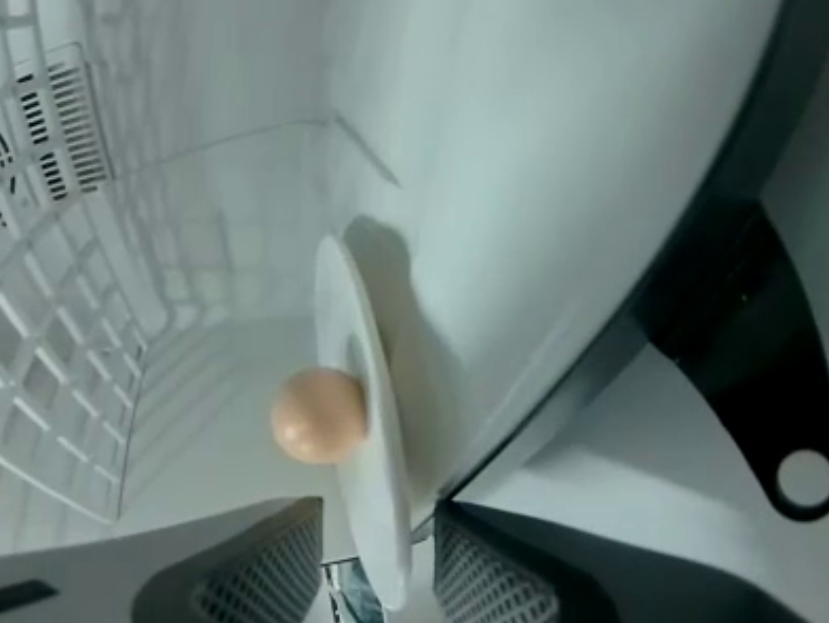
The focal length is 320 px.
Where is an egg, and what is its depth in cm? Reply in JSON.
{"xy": [321, 414], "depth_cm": 11.9}
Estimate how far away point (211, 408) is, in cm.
21.5
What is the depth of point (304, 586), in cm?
9.6
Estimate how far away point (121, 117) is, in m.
0.135
